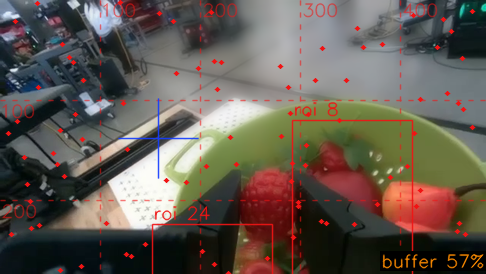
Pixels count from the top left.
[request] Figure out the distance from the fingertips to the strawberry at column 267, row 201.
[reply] approx. 0.8 inches
